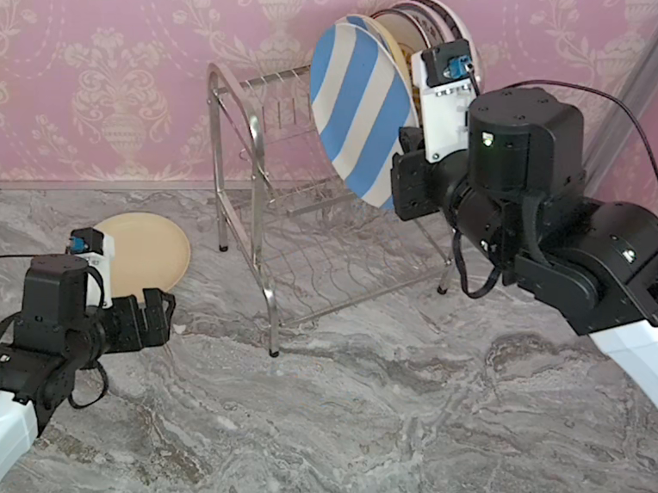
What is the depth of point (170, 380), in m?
0.976
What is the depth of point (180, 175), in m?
1.268
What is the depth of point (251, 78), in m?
0.921
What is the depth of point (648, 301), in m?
0.400
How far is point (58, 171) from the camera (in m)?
1.251
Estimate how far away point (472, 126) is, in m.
0.437
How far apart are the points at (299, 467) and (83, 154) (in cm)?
69.8
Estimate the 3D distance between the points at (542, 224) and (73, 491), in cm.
71.0
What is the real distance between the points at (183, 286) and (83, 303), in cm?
44.0
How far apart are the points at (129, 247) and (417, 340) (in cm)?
51.0
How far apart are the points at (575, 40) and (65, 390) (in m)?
0.946
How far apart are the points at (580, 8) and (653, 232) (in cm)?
71.9
